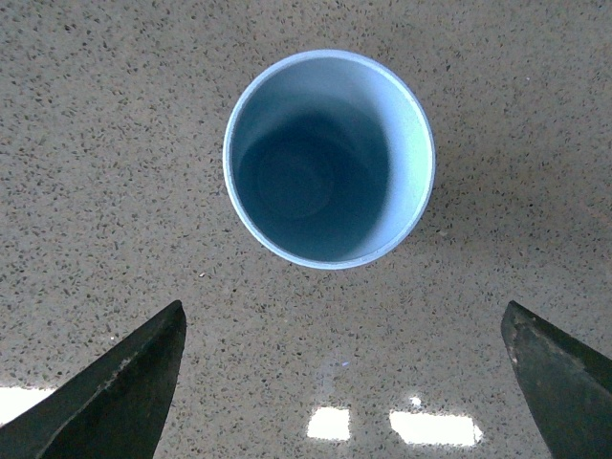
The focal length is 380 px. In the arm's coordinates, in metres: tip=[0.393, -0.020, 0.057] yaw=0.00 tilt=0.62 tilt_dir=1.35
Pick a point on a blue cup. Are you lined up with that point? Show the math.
Blue cup: at (330, 162)
Going straight down, the gripper lands at: (280, 284)
Gap right in the image ≈ 0.028 m
Gap up in the image ≈ 0.079 m
Image right, in the arm's axes = (cos(yaw), sin(yaw)) = (cos(0.00), sin(0.00)) = (1.000, 0.000)
Image up, in the arm's axes = (-sin(yaw), cos(yaw)) = (0.000, 1.000)
Move = gap right × image right + gap up × image up = 0.028 × (1.000, 0.000) + 0.079 × (0.000, 1.000) = (0.028, 0.079) m
Goal = tip + move = (0.393, -0.020) + (0.028, 0.079) = (0.421, 0.059) m
Length of the move = √(0.028² + 0.079²) = 0.084 m
Lined up (within 0.02 m)? 0.084 ≥ 0.02, so no
